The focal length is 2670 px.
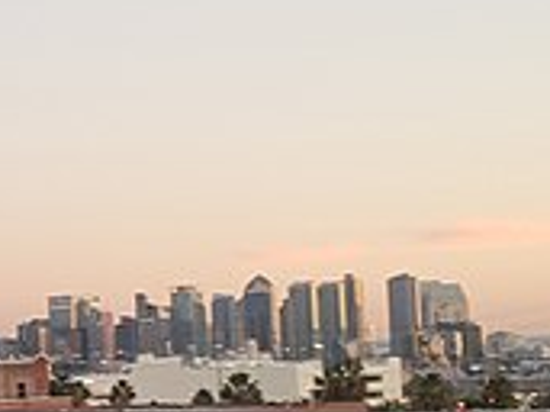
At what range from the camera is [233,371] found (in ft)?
179

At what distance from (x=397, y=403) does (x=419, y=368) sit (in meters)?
5.05

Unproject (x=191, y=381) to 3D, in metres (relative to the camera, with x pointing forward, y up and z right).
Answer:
(65.51, -4.29, -2.04)

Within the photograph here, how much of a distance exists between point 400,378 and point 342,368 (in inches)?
185

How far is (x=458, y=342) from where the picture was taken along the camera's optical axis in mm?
44815

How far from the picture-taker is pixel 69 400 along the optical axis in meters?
76.7

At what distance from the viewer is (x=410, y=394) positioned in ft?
125

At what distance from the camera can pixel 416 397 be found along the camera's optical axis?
36489 mm

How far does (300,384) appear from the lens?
57391 mm

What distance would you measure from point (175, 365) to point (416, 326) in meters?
18.0

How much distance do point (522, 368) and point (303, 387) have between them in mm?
20914

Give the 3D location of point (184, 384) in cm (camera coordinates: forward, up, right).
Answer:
(6530, -435, -219)

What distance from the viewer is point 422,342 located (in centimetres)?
4598

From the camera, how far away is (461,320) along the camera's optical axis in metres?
48.9

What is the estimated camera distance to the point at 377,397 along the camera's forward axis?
153 feet

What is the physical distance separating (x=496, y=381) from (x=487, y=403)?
1.20 m

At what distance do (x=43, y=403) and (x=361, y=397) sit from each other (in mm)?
32203

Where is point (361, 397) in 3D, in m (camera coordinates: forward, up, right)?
(46.80, -3.32, 1.49)
